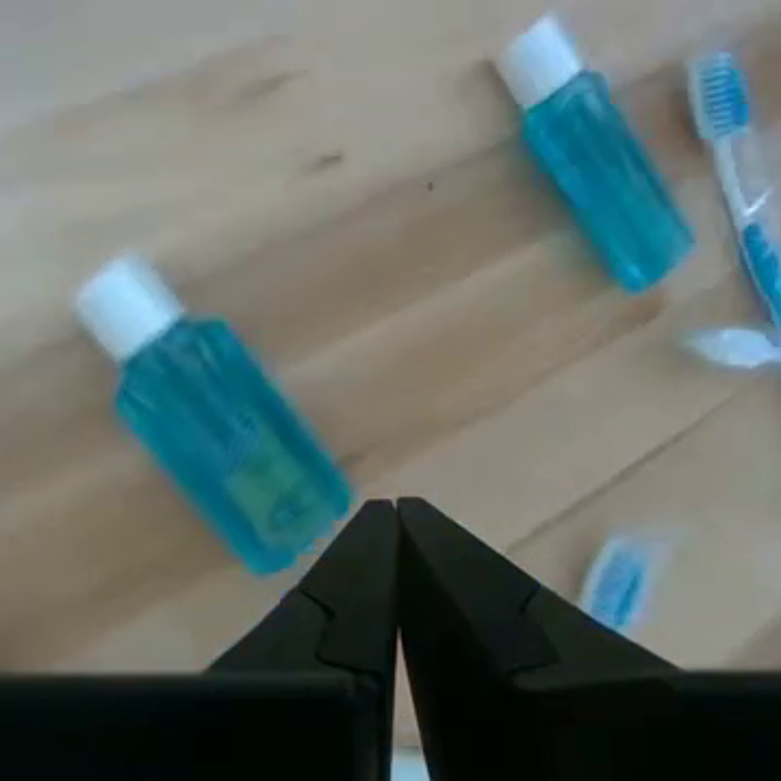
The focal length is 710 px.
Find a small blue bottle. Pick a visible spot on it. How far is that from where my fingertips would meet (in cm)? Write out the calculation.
Where the fingertips would meet: at (401, 520), depth ~ 11.0 cm
Small blue bottle: at (205, 411), depth ~ 18.1 cm
Forward = object depth - fingertip depth = 18.1 - 11.0 = 7.1 cm
Right of the fingertips ~ -4.4 cm
Down from the fingertips ~ -1.5 cm
Total distance = sqrt(forward**2 + right**2 + down**2) = sqrt(7.1**2 + (-4.4)**2 + (-1.5)**2) = 8.5 cm
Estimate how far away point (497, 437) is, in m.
0.23
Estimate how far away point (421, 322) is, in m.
0.22
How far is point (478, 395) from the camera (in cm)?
23.1
